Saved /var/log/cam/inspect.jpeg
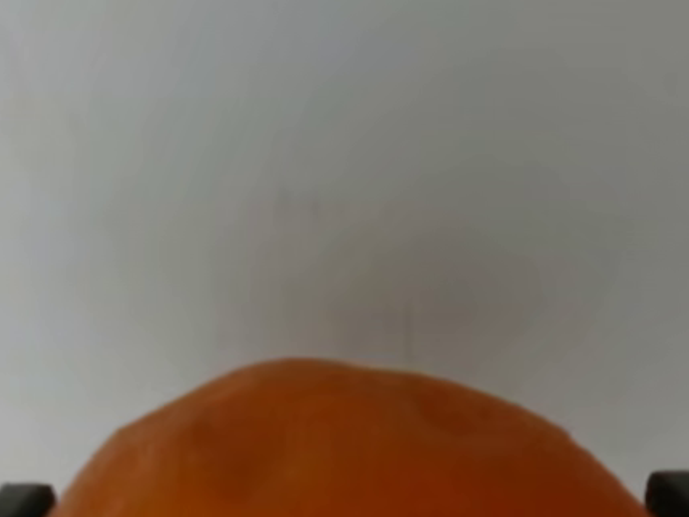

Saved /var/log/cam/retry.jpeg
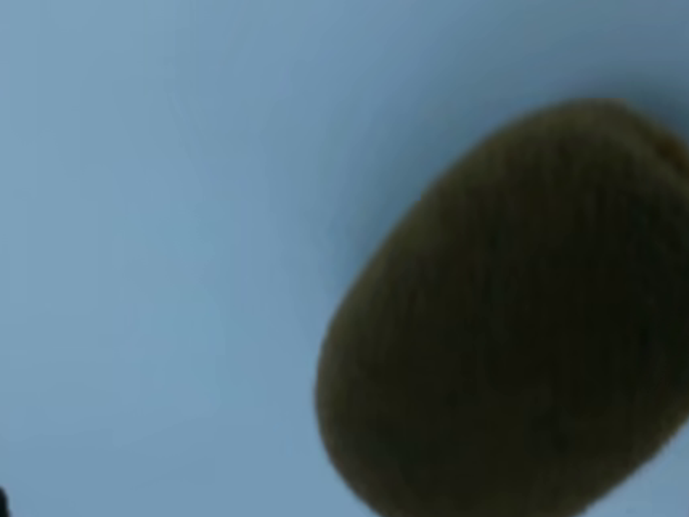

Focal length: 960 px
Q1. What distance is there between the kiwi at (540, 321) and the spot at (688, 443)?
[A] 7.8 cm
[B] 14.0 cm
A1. [A]

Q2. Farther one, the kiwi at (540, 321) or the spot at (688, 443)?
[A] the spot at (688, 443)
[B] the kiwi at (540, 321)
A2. [A]

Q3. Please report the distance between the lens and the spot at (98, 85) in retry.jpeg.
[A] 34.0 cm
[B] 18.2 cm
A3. [B]

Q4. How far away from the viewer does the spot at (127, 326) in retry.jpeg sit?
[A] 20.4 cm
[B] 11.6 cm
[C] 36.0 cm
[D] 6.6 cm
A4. [A]

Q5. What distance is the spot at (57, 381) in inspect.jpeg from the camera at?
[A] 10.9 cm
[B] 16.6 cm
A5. [B]

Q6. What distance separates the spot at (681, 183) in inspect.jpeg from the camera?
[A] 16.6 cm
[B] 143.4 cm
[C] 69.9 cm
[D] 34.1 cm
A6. [A]

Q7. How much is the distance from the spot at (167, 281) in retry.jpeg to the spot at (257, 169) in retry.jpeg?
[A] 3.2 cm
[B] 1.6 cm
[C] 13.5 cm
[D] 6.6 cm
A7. [A]

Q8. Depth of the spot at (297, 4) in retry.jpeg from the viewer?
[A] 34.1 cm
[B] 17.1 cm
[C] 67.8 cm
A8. [B]

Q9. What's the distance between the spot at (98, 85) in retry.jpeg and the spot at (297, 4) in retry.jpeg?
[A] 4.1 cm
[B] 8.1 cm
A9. [A]

